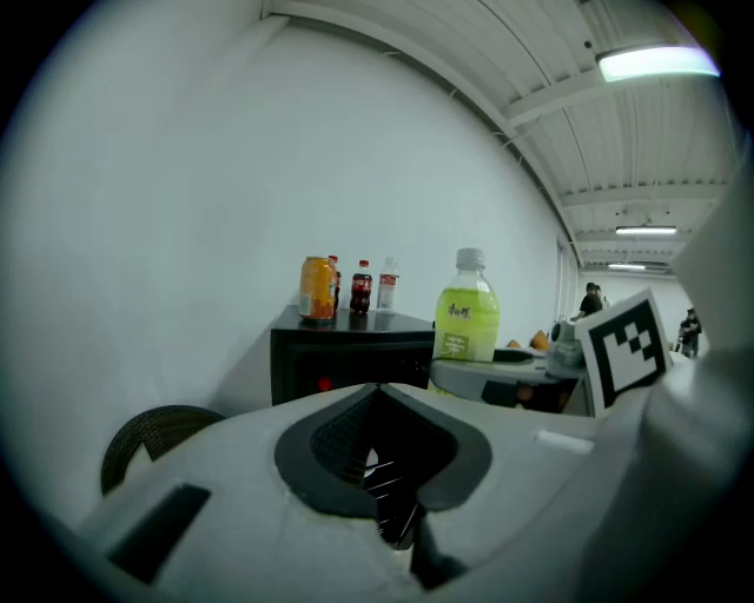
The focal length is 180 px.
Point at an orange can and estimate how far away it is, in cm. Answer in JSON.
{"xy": [318, 271], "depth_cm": 29.7}
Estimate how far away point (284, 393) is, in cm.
22.7
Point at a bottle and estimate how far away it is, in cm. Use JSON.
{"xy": [362, 279], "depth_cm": 52.0}
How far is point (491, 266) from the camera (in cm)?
110.9
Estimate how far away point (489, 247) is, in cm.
108.0
